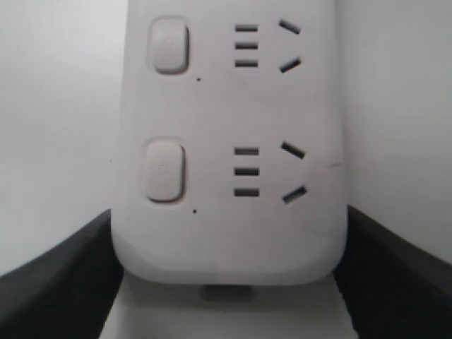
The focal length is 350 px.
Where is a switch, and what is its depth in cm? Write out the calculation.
Position in the image: (168, 44)
Edges: (149, 44), (188, 46)
Size in pixels = sqrt((188 - 149)^2 + (46 - 44)^2) = 39 px
Real size ≈ 1.3 cm
Distance from the camera = focal length * real size / size in pixels = 350 * 1.3 / 39 = 11.7 cm
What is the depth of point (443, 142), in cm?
14.2
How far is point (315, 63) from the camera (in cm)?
11.5
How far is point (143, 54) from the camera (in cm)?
11.7
